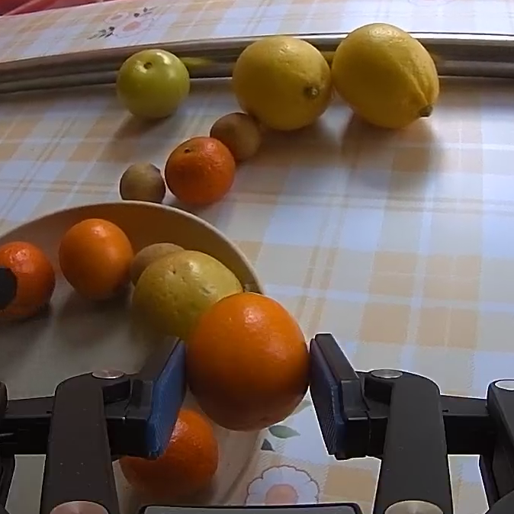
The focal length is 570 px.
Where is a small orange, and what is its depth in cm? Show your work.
Position in the image: (93, 252)
Edges: (78, 222), (115, 294)
Apparent span = √((115 − 78)² + (294 − 222)²) = 81 px
Actual span ≈ 3.8 cm
Distance = focal length × actual span ÷ apparent span = 570 × 3.8 ÷ 81 = 26.7 cm
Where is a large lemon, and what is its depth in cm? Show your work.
Position in the image: (386, 75)
Edges: (350, 33), (421, 117)
Apparent span = √((421 − 350)² + (117 − 33)²) = 110 px
Actual span ≈ 6.0 cm
Distance = focal length × actual span ÷ apparent span = 570 × 6.0 ÷ 110 = 31.1 cm
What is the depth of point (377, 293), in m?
0.247
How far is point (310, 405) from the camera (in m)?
0.216
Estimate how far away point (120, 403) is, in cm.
9.7
